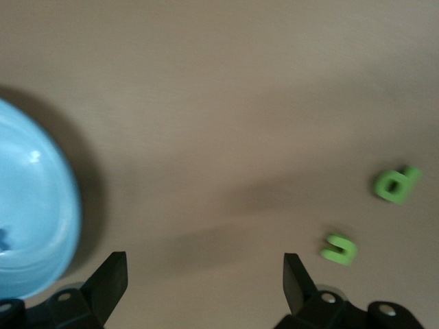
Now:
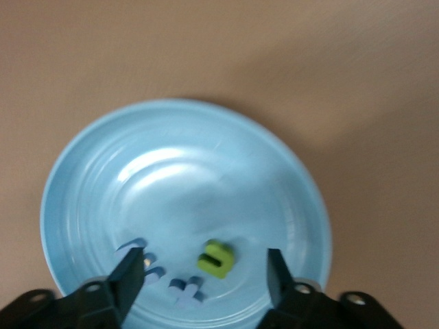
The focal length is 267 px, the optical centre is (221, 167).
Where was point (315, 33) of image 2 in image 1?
[92, 56]
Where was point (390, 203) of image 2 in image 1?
[147, 194]
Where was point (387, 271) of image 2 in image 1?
[147, 248]
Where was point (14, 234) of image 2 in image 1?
out of view
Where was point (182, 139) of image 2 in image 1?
out of view
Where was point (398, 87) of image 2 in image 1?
[151, 107]
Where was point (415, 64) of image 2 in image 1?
[161, 92]
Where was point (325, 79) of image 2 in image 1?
[99, 91]
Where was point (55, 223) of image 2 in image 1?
out of view
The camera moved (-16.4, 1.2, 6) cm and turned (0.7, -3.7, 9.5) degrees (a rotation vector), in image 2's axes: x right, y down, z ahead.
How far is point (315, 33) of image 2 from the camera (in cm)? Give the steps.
In image 1: (92, 56)
Lens distortion: small
With the camera's turn undone = (92, 56) rotated by (-0.7, 3.7, -9.5) degrees = (98, 84)
Disparity in x = 98 - 315 = -217 px
Pixels from centre = 98 - 221 = -123 px
Depth = (focal length * move right - pixels from centre * move ahead) / disparity = (267 * (-16.4) - (-123) * 6) / (-217) = (-4378.8 - (-738)) / (-217) = -3640.8 / (-217) = 16.8 cm
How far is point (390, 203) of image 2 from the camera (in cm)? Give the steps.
In image 1: (147, 194)
Lens distortion: small
With the camera's turn undone = (147, 194) rotated by (-0.7, 3.7, -9.5) degrees = (171, 207)
Disparity in x = 171 - 390 = -219 px
Pixels from centre = 171 - 221 = -50 px
Depth = (focal length * move right - pixels from centre * move ahead) / disparity = (267 * (-16.4) - (-50) * 6) / (-219) = (-4378.8 - (-300)) / (-219) = -4078.8 / (-219) = 18.6 cm
